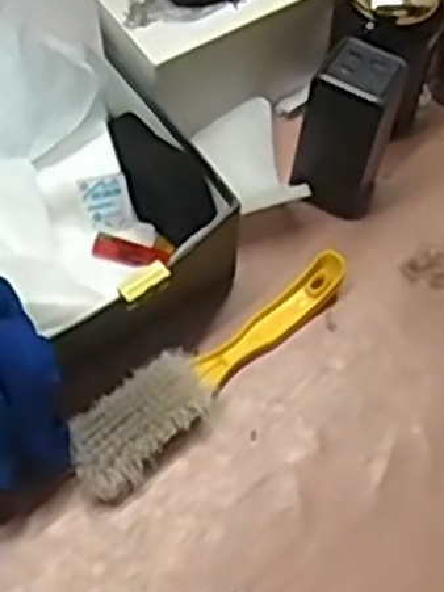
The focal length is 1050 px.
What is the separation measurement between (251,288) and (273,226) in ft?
0.158

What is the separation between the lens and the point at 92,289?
68.1cm

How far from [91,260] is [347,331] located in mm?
189

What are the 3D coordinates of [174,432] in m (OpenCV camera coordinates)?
(-0.031, 0.086, 0.671)

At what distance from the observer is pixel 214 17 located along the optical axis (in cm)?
74.2

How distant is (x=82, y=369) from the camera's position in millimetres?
679

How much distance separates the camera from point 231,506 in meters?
0.676

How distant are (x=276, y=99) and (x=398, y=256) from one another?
15.9 centimetres

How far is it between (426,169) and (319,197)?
9.6cm

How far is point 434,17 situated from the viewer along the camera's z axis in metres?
0.738

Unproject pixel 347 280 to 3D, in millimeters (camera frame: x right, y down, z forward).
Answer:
(91, -12, 765)

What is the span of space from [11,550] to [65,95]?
313 mm

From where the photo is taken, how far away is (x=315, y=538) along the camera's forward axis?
0.661 meters

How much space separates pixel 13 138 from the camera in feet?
2.421

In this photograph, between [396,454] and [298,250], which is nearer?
[396,454]

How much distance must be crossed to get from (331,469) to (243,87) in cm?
29.2

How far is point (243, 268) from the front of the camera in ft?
2.524

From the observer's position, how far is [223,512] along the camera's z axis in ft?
2.211

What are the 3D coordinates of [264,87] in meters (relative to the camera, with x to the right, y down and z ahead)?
(0.033, -0.162, 0.806)
